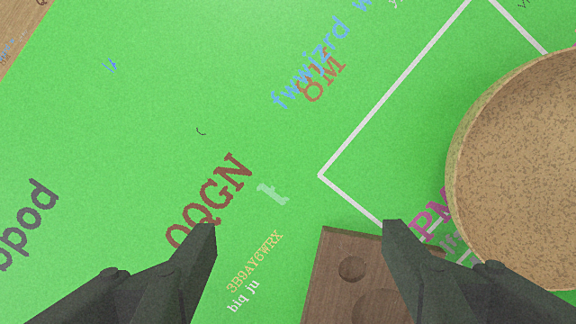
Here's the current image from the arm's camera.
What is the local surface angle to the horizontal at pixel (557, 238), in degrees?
Roughly 51 deg.
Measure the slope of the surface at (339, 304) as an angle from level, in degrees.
Roughly 0 deg.
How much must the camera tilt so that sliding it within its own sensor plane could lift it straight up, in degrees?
Roughly 78 deg.
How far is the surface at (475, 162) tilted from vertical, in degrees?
Roughly 90 deg.
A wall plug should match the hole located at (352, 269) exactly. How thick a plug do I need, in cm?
Roughly 1.6 centimetres.
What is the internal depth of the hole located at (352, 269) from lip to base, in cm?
Roughly 0.4 centimetres.
